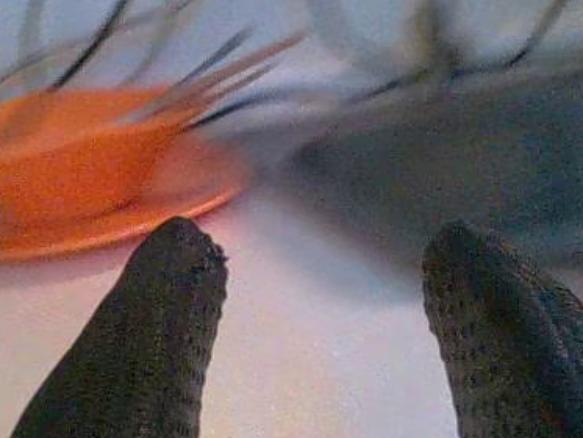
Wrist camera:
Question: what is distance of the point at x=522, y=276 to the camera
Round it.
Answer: Estimated at 8 centimeters.

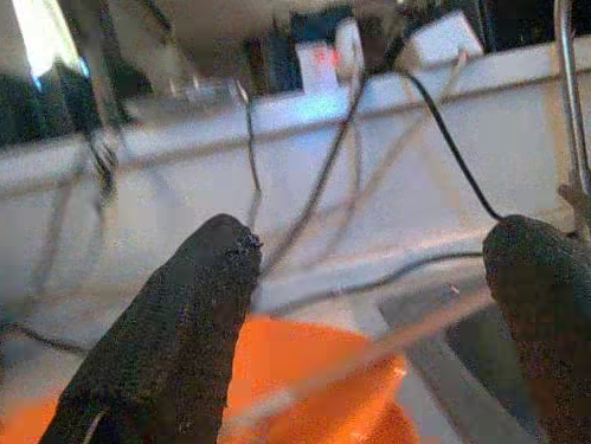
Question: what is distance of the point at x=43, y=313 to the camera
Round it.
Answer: Estimated at 57 centimeters.

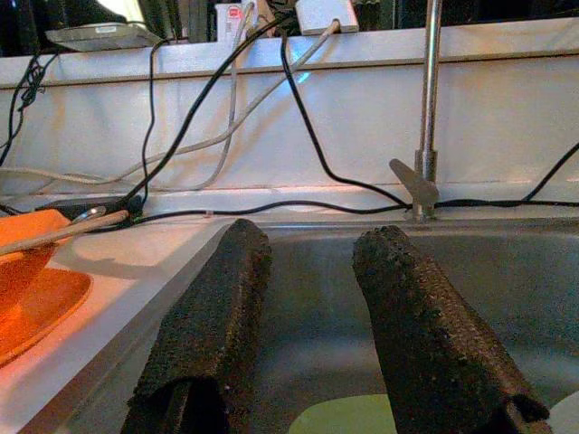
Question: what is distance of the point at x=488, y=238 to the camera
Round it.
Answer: Estimated at 42 centimeters.

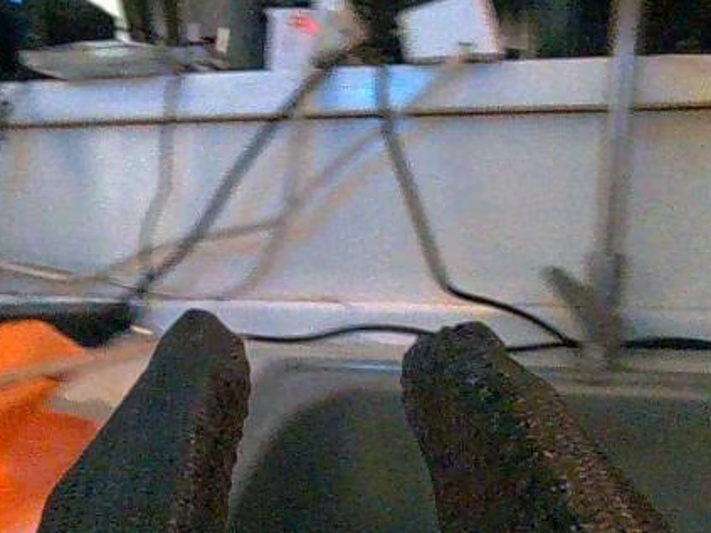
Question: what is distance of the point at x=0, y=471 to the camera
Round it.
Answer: Estimated at 31 centimeters.

